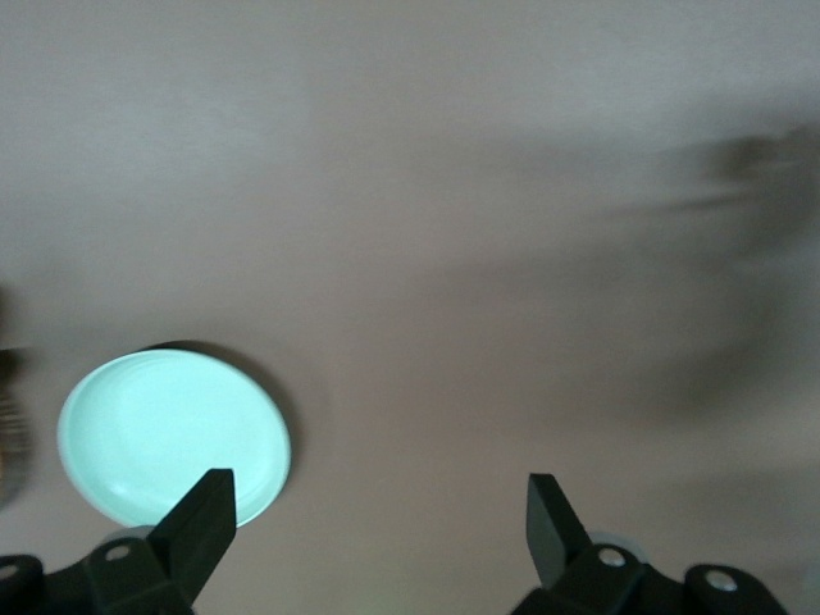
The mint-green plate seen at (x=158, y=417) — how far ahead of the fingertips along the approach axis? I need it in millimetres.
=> 289 millimetres from the fingertips.
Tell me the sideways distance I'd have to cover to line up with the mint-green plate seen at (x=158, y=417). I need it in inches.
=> Roughly 9 inches left.
